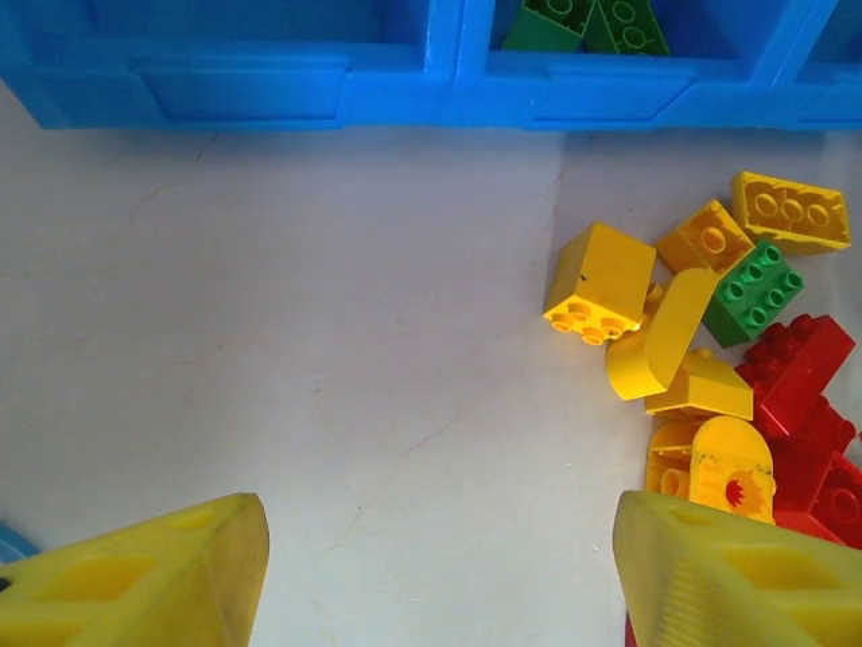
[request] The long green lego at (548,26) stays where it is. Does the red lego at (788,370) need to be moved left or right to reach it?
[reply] Left.
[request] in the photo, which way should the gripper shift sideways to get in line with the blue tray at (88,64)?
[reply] Left.
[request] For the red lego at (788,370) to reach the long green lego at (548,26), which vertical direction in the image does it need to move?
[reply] Up.
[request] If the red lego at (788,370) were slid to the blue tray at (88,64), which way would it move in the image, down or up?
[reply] Up.
